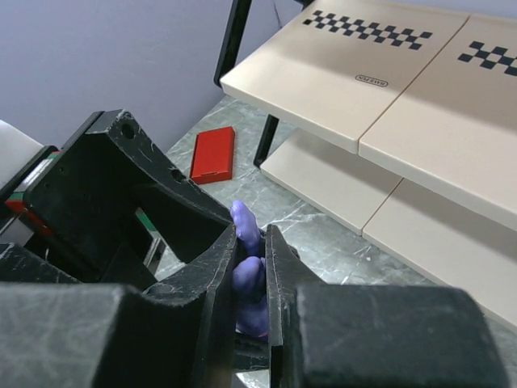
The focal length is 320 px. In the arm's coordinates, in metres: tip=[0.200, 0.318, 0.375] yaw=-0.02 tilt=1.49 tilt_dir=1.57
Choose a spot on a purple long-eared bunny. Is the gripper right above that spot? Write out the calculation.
Purple long-eared bunny: at (250, 272)
Where the gripper would land: (253, 231)
Error right in the image ≈ 0.007 m
Error up in the image ≈ -0.028 m
Image right, in the arm's axes = (cos(yaw), sin(yaw)) = (cos(-0.02), sin(-0.02)) = (1.000, -0.020)
Image up, in the arm's axes = (-sin(yaw), cos(yaw)) = (0.020, 1.000)
Move = error right * image right + error up * image up = 0.007 * (1.000, -0.020) + (-0.028) * (0.020, 1.000) = (0.006, -0.028) m
New position = tip + move = (0.200, 0.318) + (0.006, -0.028) = (0.206, 0.290) m
Distance to move = sqrt(0.006^2 + (-0.028)^2) = 0.029 m
Lined up (within 0.02 m)? 0.029 >= 0.02, so no
